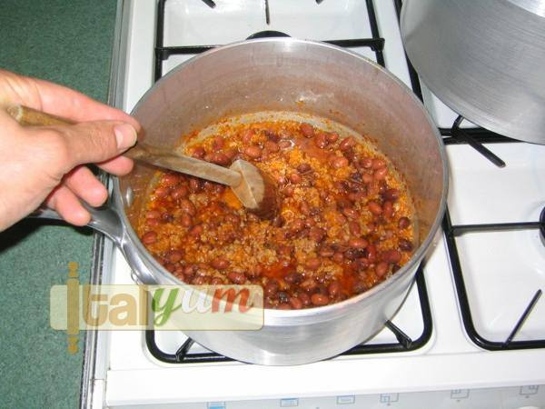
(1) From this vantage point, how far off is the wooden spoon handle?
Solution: ~0.591 m
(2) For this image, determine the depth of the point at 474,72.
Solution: ~0.632 m
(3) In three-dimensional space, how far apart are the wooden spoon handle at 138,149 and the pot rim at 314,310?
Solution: ~0.172 m
